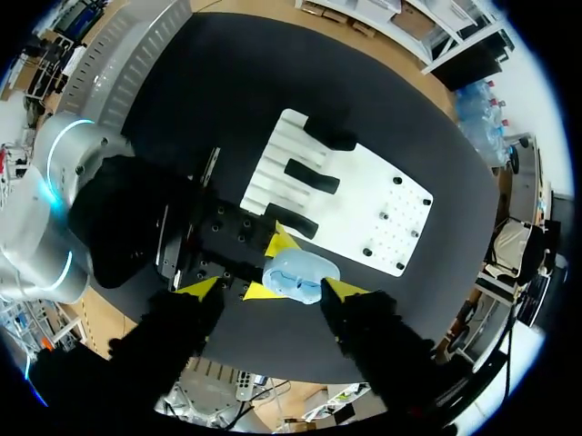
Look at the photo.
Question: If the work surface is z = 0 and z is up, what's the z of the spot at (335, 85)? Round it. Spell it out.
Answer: zero centimetres

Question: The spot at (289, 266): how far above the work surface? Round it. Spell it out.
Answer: fifteen centimetres

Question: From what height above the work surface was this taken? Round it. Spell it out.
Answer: twenty-six centimetres

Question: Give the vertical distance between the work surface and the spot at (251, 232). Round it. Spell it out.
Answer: thirteen centimetres

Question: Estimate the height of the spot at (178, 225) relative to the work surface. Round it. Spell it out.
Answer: thirteen centimetres

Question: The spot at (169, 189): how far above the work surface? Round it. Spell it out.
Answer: thirteen centimetres

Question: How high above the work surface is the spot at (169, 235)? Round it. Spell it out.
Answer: thirteen centimetres

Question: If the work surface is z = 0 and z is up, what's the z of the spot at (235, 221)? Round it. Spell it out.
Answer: thirteen centimetres

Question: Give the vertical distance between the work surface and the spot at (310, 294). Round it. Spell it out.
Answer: fourteen centimetres

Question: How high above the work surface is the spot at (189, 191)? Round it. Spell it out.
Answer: fourteen centimetres

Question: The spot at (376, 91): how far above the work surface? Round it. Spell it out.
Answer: zero centimetres

